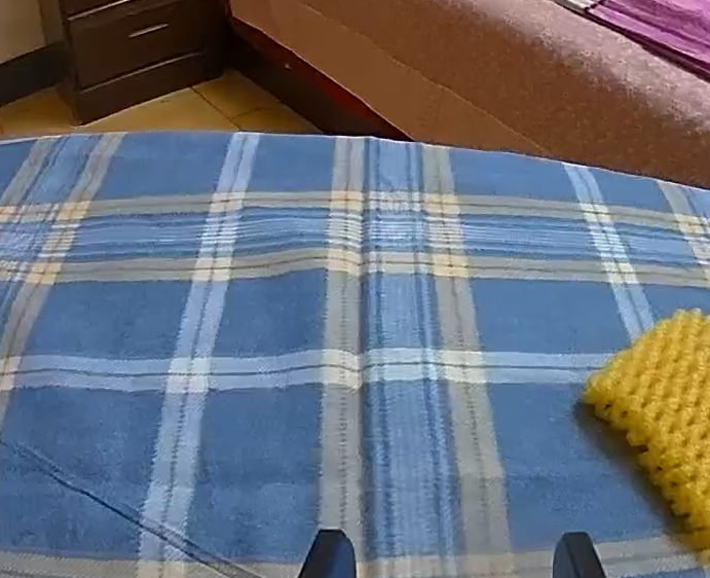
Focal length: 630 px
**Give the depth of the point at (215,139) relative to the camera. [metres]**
0.286 metres

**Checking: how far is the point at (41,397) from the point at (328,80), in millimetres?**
1164 millimetres

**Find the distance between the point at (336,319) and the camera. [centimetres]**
20.5 centimetres

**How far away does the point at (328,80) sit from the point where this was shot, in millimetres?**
1250 millimetres

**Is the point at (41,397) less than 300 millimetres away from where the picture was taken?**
Yes

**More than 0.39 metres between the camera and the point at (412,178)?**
No

